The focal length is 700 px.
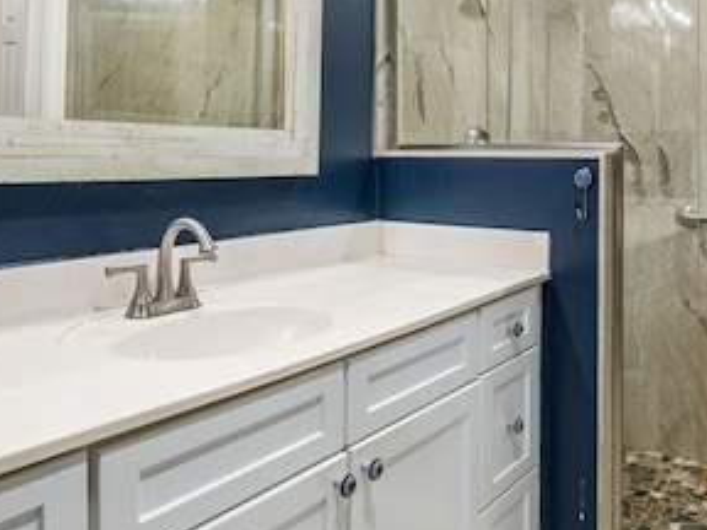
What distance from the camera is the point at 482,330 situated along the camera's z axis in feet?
5.17

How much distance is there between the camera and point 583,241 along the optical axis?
1.77 m

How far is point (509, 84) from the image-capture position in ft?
6.92

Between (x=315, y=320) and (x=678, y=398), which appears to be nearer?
(x=315, y=320)

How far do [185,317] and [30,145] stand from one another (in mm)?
426

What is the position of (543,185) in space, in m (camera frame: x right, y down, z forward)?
(0.51, -0.22, 1.82)

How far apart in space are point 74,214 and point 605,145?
127cm

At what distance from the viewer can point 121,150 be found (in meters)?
1.47

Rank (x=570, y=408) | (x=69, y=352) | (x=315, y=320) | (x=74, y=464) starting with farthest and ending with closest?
(x=570, y=408), (x=315, y=320), (x=69, y=352), (x=74, y=464)

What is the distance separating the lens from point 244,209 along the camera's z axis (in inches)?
70.0

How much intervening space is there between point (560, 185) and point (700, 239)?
0.99 metres

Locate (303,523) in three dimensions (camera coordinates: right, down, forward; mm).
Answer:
(-70, 385, 1153)

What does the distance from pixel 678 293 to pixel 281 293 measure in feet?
4.82

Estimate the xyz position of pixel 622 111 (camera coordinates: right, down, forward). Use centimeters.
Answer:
(77, -44, 191)

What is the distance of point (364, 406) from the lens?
49.1 inches

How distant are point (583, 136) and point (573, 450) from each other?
85cm

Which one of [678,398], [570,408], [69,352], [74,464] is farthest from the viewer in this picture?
[678,398]

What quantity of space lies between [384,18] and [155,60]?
0.84 meters

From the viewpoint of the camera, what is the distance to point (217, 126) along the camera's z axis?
167 cm

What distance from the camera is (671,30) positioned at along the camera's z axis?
1.84 meters

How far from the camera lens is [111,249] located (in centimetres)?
149

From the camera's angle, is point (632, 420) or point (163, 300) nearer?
point (163, 300)
